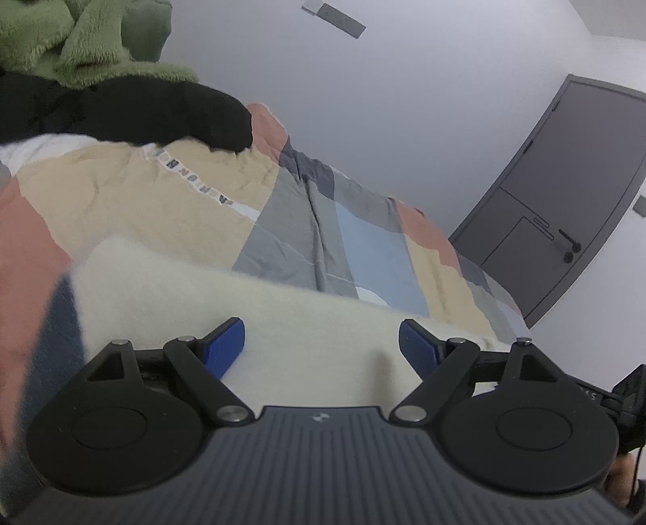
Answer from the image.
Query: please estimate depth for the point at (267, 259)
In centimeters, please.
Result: 31.7 centimeters.
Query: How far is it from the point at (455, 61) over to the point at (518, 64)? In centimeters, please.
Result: 40.7 centimeters.
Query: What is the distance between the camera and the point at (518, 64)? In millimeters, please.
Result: 1164 millimeters.
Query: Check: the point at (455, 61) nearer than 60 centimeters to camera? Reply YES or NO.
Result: NO.
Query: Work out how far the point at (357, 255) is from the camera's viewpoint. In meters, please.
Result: 0.444 meters.
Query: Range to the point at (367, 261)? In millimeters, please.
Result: 446 millimeters.
